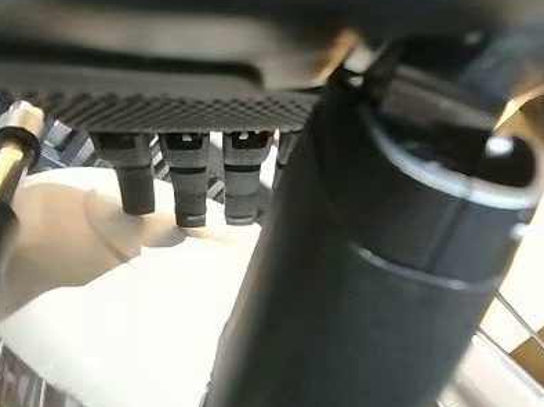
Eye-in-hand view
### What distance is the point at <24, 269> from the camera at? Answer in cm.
11.6

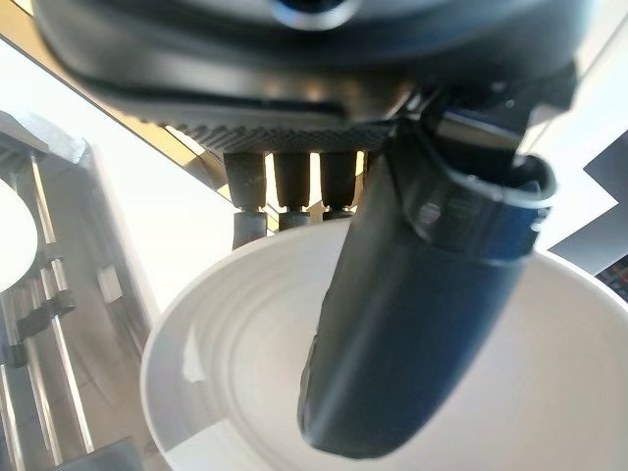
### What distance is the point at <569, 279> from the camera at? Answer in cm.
9.2

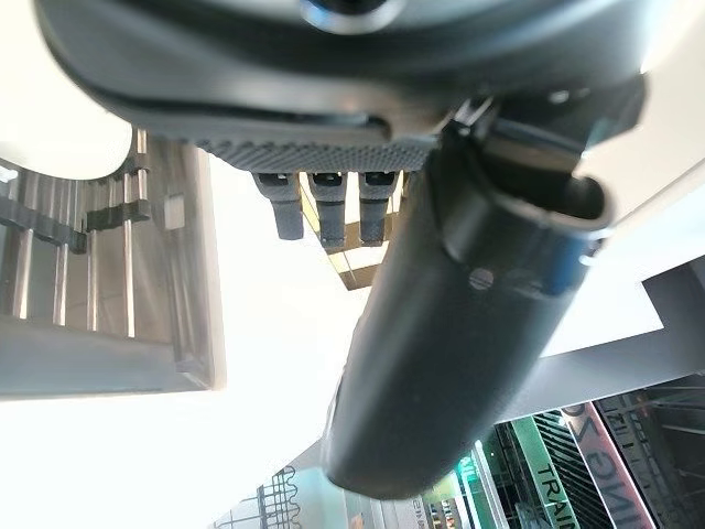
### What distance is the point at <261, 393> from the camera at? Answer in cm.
41.2

